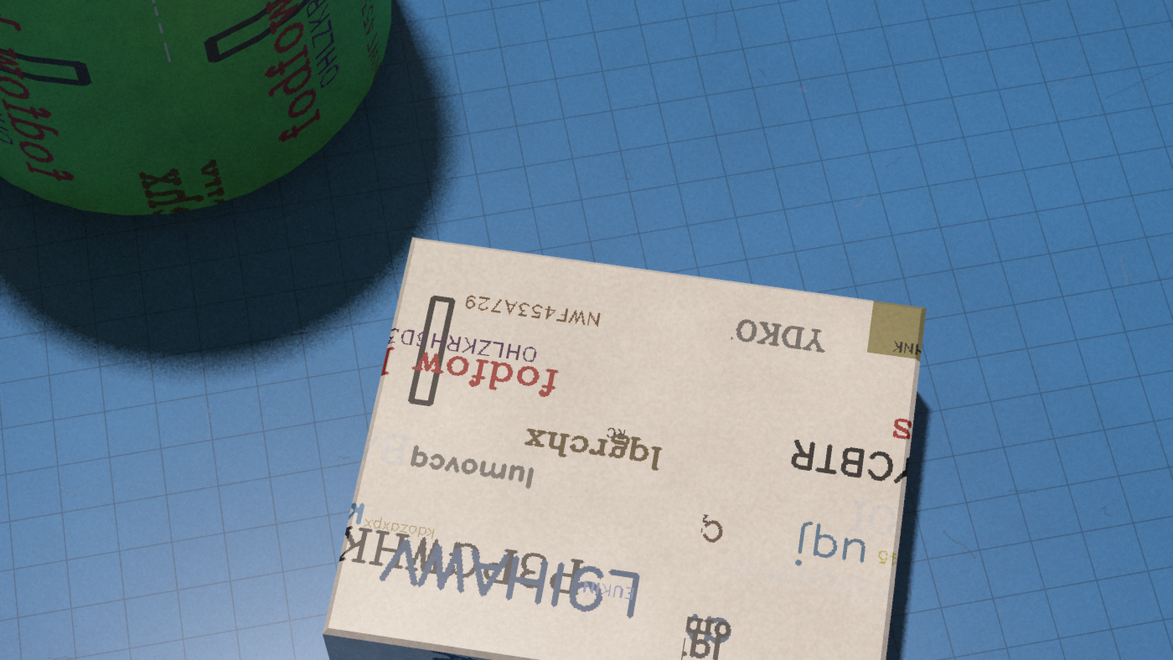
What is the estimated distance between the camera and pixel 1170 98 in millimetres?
455

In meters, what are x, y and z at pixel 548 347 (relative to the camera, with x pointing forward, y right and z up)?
(0.402, -0.006, -0.003)

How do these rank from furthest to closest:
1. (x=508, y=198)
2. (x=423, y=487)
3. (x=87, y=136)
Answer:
(x=508, y=198) → (x=87, y=136) → (x=423, y=487)

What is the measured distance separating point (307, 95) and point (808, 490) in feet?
0.36

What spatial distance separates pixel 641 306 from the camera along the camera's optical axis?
1.331ft

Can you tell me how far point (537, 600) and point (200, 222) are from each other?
0.343 feet

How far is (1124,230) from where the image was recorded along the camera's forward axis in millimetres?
442

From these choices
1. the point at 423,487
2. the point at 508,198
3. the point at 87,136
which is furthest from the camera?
the point at 508,198

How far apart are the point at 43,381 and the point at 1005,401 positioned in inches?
6.34

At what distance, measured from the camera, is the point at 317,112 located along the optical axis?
1.429ft

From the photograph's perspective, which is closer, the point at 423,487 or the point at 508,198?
the point at 423,487

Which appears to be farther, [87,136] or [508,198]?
[508,198]

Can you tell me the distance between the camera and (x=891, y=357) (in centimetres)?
40.1

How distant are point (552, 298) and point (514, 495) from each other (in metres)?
0.04

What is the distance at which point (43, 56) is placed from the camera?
39.7cm

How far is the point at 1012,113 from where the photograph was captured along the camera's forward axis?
45.4 cm

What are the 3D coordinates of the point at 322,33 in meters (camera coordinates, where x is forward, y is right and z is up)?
(0.421, -0.043, 0.049)

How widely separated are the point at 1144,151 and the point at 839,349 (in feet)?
0.27

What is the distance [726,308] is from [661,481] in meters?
0.03

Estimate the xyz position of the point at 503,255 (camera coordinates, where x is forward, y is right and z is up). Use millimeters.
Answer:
(410, -13, 12)

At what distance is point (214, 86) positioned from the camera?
0.41 m

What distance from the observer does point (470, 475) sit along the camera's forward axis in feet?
1.29
